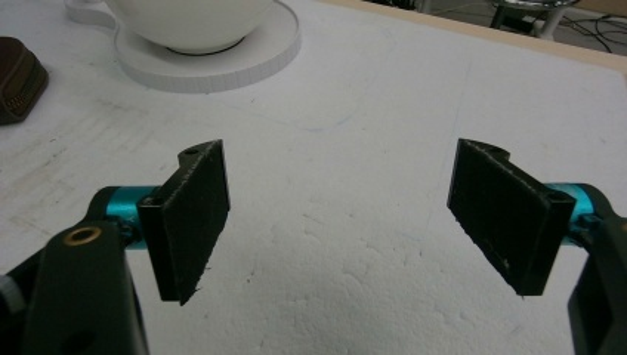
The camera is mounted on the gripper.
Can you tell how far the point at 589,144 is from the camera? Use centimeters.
about 21.8 centimeters

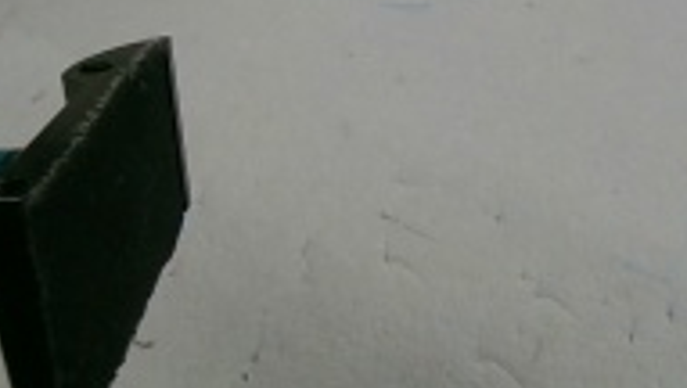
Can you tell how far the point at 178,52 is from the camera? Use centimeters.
about 21.0 centimeters

